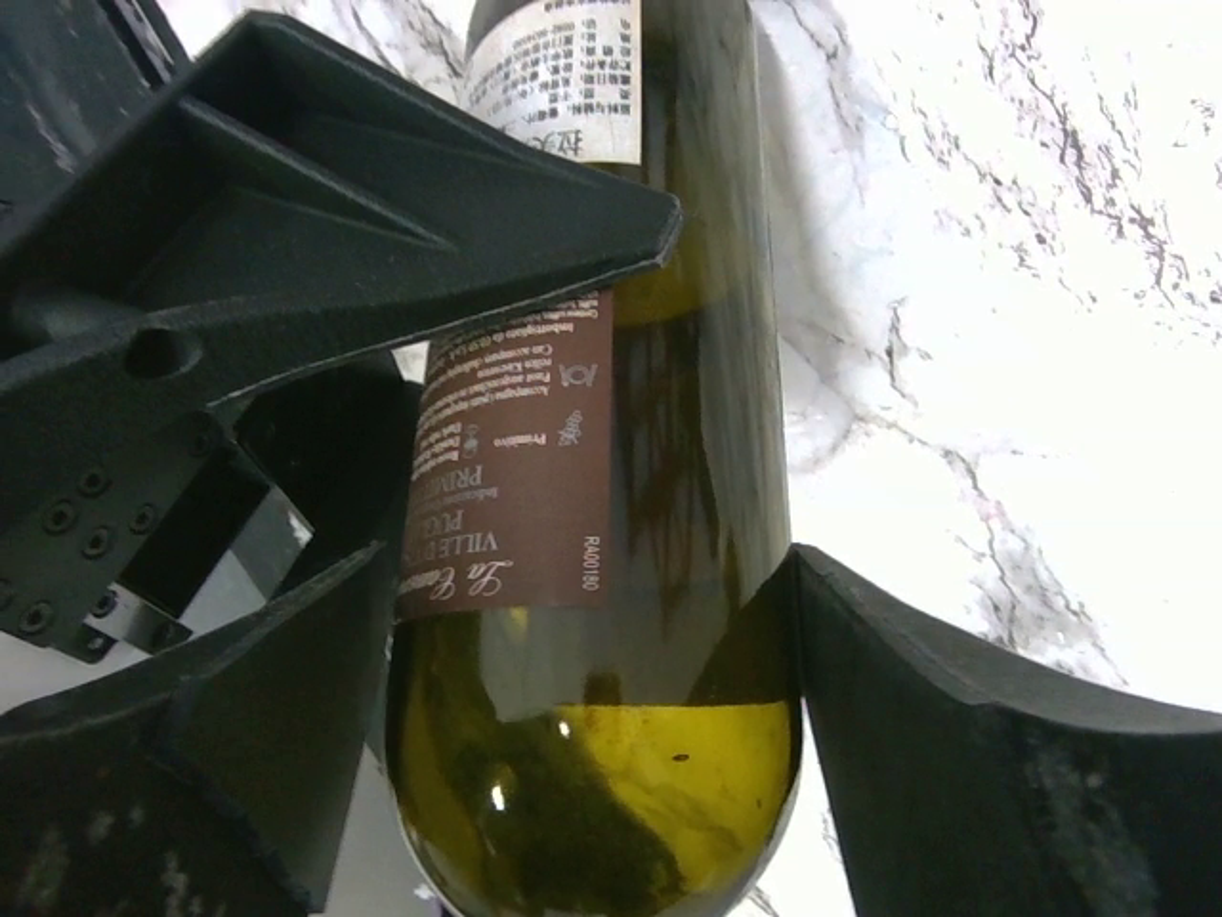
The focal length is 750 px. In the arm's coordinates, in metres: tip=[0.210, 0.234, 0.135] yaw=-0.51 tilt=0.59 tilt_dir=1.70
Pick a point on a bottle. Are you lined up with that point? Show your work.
Bottle: at (596, 707)
Going straight down, the gripper lands at: (587, 562)
Gap right in the image ≈ 0.021 m
Gap up in the image ≈ 0.006 m, ignoring height (the point only appears below the landing spot because of the viewpoint)
Image right, in the arm's axes = (cos(yaw), sin(yaw)) = (cos(-0.51), sin(-0.51)) = (0.873, -0.488)
Image up, in the arm's axes = (-sin(yaw), cos(yaw)) = (0.488, 0.873)
Move = gap right · image right + gap up · image up = 0.021 · (0.873, -0.488) + 0.006 · (0.488, 0.873) = (0.021, -0.005) m
Goal = tip + move = (0.210, 0.234) + (0.021, -0.005) = (0.231, 0.229) m
Length of the move = √(0.021² + (-0.005)²) = 0.022 m
Lined up (within 0.02 m)? 0.022 ≥ 0.02, so no
